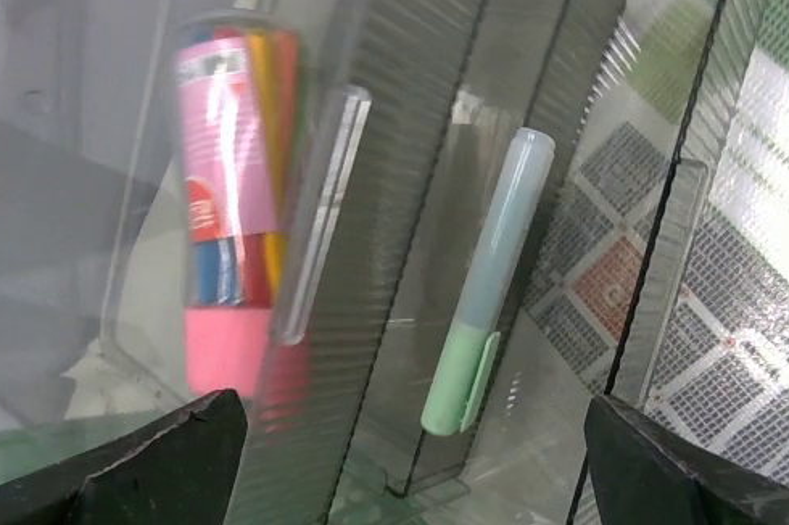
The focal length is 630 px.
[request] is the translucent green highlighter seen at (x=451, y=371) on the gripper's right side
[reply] Yes
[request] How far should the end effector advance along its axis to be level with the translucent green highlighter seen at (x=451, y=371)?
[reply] About 7.5 centimetres
